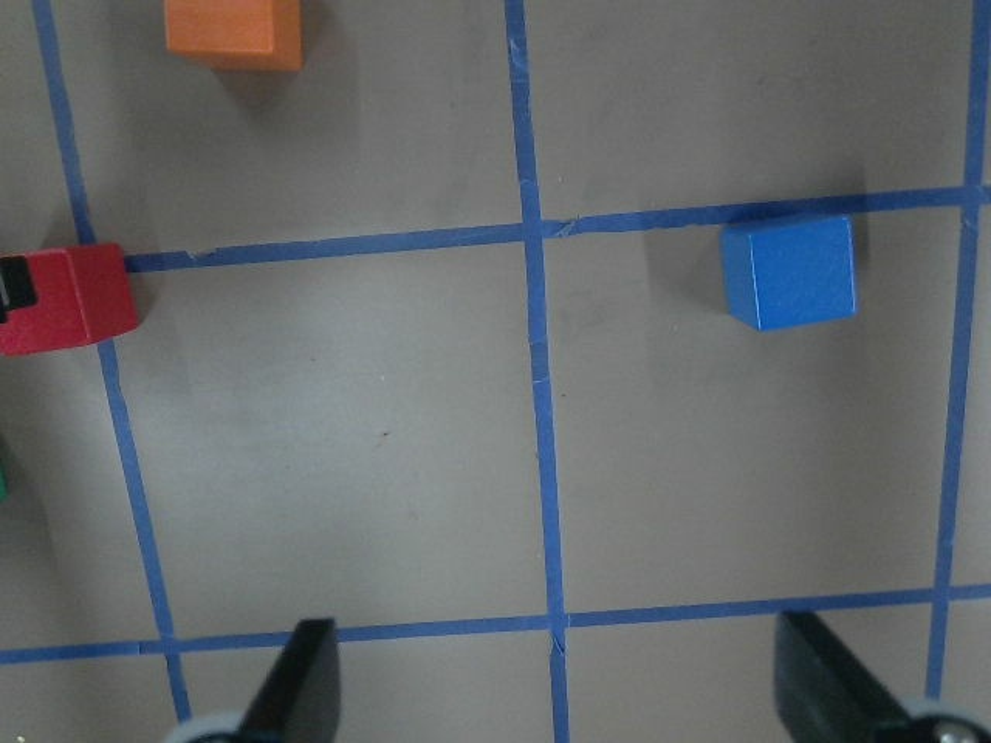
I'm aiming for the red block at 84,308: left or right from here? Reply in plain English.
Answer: Aligning the TCP with the red block at 84,308 requires a shift to the left.
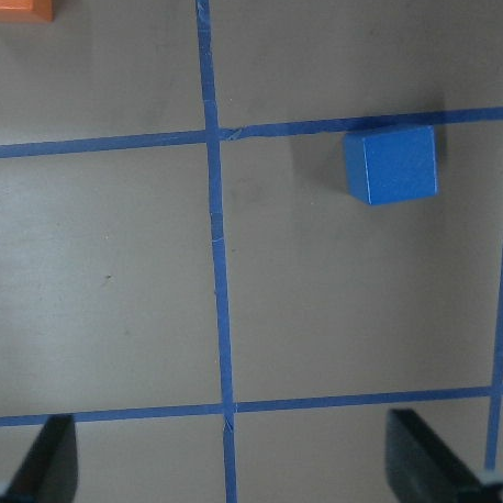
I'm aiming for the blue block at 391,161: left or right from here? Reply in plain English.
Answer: Aligning the TCP with the blue block at 391,161 requires a shift to the right.
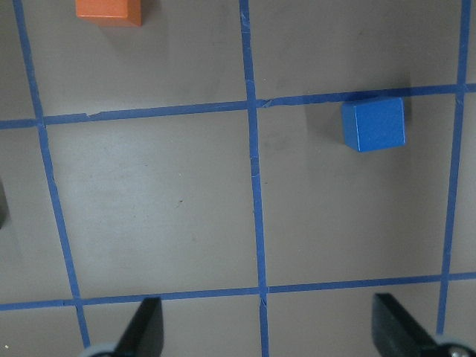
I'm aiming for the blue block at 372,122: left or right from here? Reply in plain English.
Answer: Aligning the TCP with the blue block at 372,122 requires a shift to the right.
